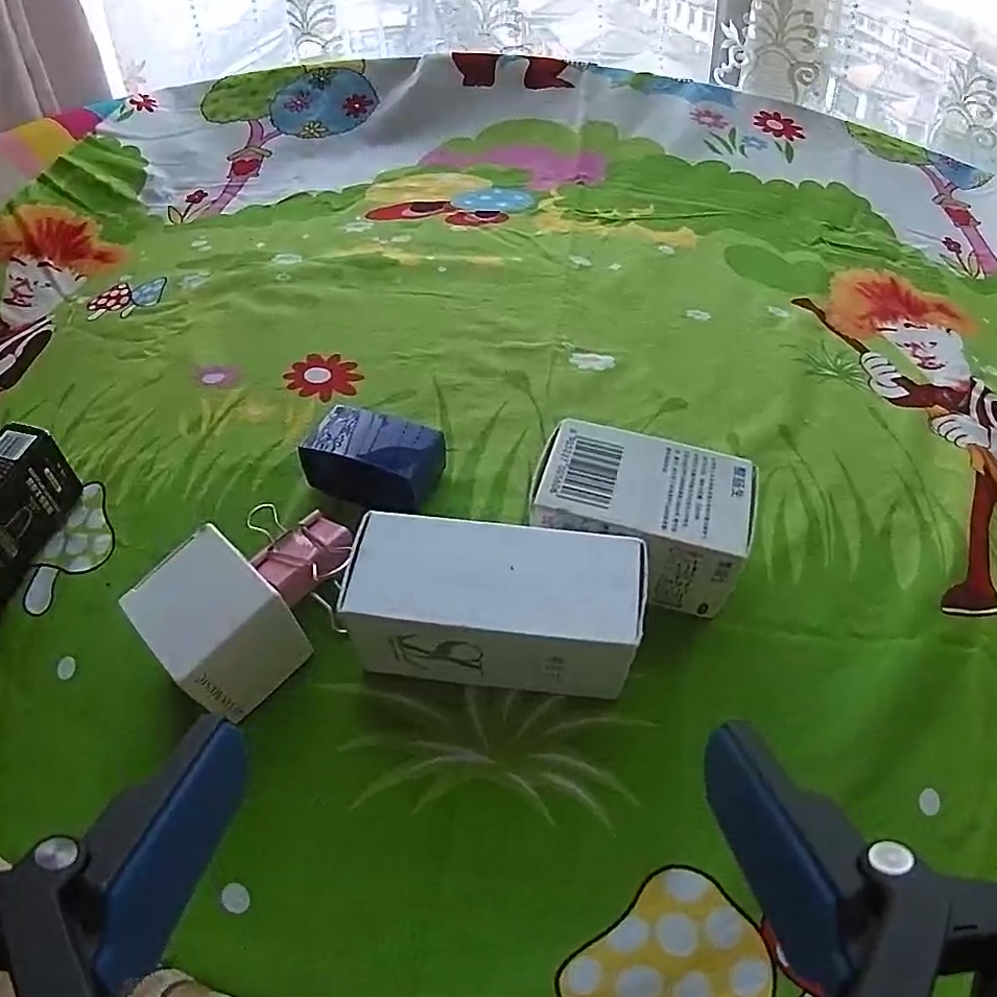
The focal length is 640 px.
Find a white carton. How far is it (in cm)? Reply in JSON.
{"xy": [475, 603], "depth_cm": 17.4}
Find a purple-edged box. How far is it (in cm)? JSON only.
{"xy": [382, 461], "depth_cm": 22.4}
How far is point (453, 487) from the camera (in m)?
0.25
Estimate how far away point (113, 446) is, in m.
0.28
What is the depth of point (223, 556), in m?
0.19
